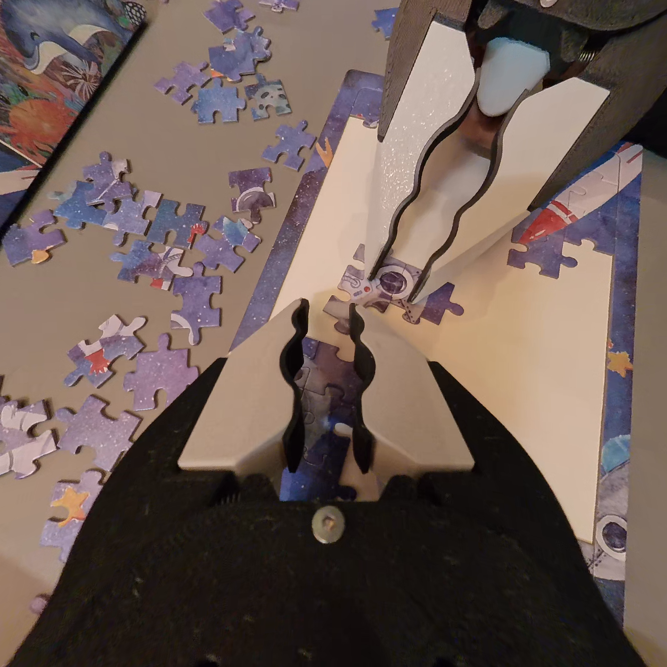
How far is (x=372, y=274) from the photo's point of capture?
0.513 ft

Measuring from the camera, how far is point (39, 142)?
0.572 ft

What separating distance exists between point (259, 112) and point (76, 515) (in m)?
0.260

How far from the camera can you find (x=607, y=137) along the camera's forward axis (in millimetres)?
101

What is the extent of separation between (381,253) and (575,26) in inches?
3.84

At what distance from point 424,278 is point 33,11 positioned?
27.8cm

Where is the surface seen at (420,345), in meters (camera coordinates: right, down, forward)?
(0.049, 0.007, 0.158)

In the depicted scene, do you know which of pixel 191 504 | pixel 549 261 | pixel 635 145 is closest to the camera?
pixel 191 504

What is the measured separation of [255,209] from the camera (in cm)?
17.8

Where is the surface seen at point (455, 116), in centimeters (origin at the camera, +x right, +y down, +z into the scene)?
(4.9, -8.7, 11.2)

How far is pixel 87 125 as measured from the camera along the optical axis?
0.192 metres

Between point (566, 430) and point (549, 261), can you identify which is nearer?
point (566, 430)

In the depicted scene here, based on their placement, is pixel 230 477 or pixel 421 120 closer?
pixel 230 477

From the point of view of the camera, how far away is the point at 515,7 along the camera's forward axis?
0.096m

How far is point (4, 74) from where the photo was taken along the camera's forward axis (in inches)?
6.29

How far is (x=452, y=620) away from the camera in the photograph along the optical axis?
0.040 m

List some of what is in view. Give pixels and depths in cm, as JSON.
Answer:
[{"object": "cream puzzle board", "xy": [469, 361], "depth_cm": 15.6}, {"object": "picture box", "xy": [43, 90], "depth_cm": 17.3}]
